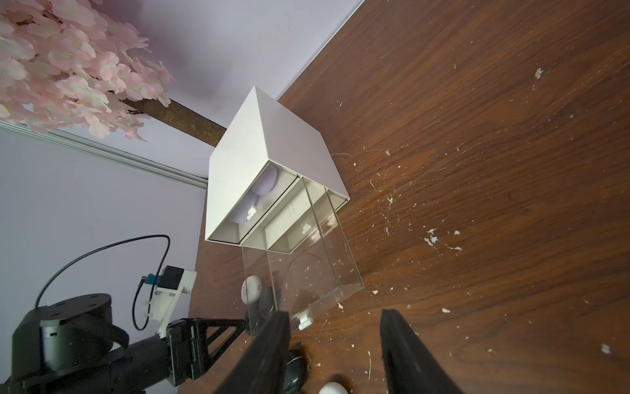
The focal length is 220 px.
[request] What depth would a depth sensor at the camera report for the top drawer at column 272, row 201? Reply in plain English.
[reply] 29.9 centimetres.
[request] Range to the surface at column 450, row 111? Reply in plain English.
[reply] Around 27.0 centimetres.
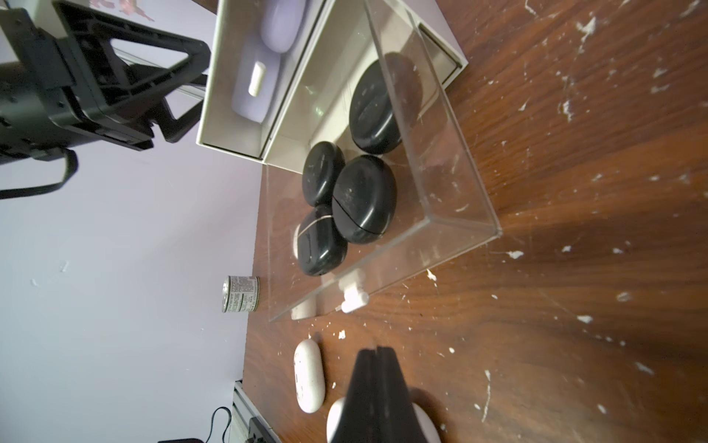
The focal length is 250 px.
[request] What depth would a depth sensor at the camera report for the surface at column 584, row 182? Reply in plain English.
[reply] 11.5 centimetres.
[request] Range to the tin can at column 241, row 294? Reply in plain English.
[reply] Around 53.9 centimetres.
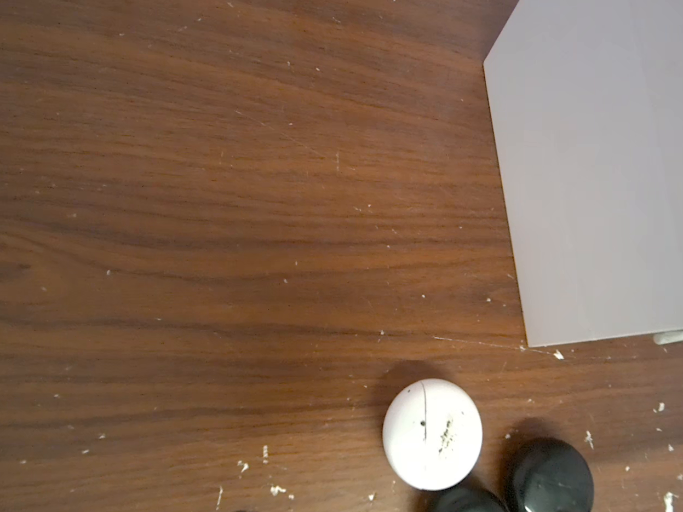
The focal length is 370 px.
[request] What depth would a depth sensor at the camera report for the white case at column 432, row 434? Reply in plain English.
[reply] 15.9 centimetres.
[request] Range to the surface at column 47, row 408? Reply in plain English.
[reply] Around 16.9 centimetres.
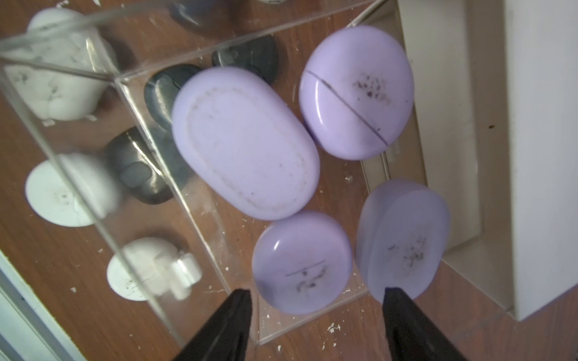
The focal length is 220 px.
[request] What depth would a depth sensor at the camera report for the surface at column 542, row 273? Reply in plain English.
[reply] 10.8 centimetres.
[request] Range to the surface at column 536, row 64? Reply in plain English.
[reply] Around 7.5 centimetres.
